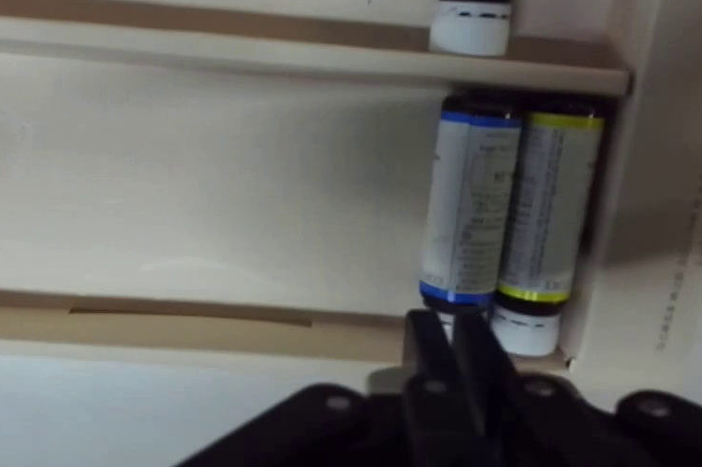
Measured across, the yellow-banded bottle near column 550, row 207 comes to 21 mm.
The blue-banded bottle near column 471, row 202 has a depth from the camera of 197 mm.
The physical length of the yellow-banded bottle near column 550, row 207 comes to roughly 75 mm.
